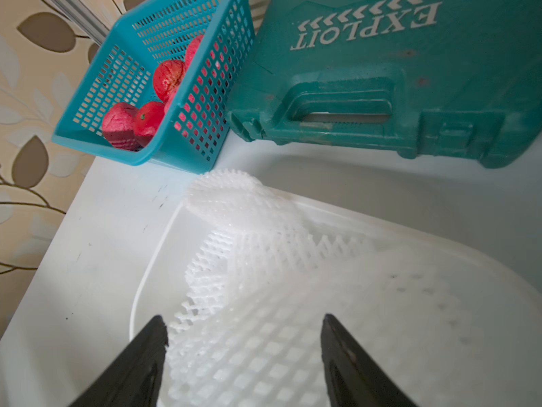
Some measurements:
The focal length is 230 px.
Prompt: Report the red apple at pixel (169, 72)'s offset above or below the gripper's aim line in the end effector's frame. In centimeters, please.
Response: That's 9.4 cm up, gripper frame.

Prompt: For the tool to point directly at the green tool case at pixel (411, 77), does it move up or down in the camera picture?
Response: Needs to go up.

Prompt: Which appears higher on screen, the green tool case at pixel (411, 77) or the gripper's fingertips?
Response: The green tool case at pixel (411, 77) is higher in the photo.

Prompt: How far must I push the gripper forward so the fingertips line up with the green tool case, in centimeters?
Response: Something like 11.2 cm.

